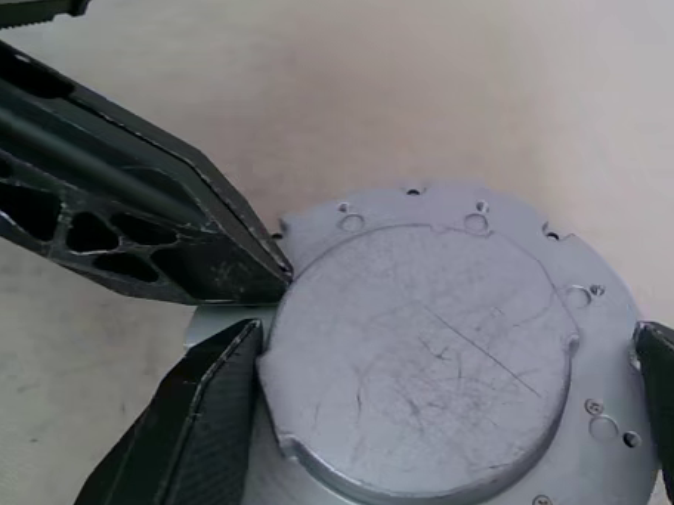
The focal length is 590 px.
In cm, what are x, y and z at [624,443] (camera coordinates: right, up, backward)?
(4.7, -3.1, -9.0)

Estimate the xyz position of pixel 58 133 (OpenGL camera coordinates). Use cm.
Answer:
(-4.3, 1.9, -9.3)

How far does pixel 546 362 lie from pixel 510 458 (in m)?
0.018

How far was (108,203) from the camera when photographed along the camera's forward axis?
0.312 feet

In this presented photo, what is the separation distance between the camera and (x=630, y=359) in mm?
96

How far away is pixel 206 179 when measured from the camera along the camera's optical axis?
107 mm

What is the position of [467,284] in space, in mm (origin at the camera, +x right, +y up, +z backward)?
(23, -6, -102)

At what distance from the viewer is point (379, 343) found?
9.6cm

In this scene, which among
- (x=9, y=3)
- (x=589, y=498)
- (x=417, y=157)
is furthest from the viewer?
(x=417, y=157)

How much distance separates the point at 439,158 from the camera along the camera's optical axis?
0.593 feet

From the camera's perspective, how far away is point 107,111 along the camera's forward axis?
0.336 feet

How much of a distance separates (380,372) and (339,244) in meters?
0.027

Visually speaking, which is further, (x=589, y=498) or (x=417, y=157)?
(x=417, y=157)

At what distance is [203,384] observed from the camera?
3.11 inches

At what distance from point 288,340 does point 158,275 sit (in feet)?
0.095

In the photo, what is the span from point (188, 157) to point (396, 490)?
0.067 m

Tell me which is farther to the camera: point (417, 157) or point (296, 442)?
point (417, 157)

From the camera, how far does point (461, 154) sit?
7.14 inches

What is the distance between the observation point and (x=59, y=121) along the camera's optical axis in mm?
94

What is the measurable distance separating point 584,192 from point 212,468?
13.8cm

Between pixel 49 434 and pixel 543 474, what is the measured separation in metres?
0.113

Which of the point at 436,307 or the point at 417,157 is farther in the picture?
the point at 417,157

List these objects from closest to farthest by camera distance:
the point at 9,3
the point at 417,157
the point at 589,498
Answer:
the point at 589,498
the point at 9,3
the point at 417,157
